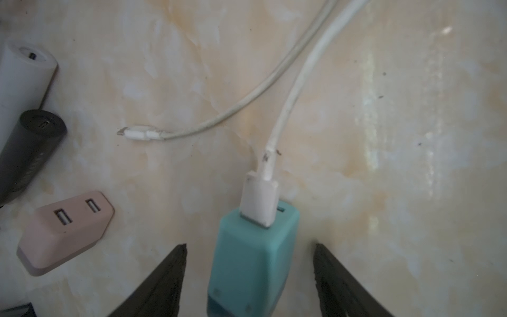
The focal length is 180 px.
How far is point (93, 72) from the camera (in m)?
0.133
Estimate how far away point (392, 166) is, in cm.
8.2
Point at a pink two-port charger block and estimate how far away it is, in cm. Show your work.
Position in the image: (65, 232)
Edge pixels: (50, 203), (78, 254)
Apparent size = √((78 - 50)² + (254 - 203)²) = 58 px
Physical size ≈ 4.1 cm
Distance from the camera = focal length · physical size / apparent size = 180 · 4.1 / 58 = 12.7 cm
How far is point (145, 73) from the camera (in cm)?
11.8
